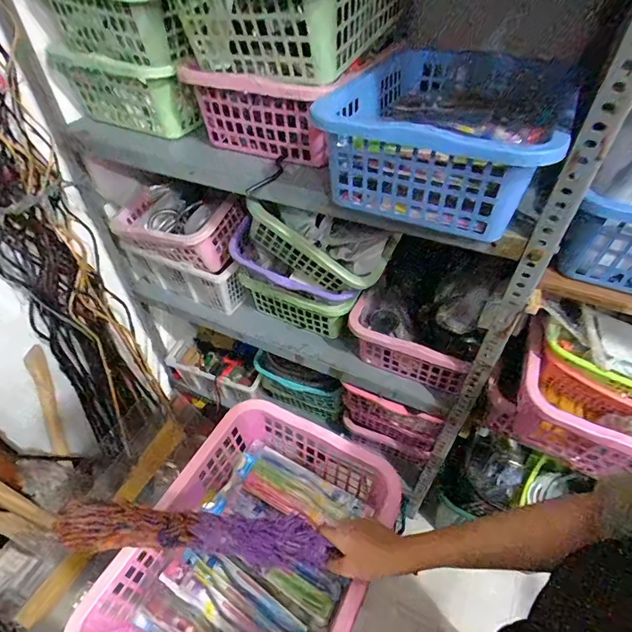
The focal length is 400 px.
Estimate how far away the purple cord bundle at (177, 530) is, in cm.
53.1
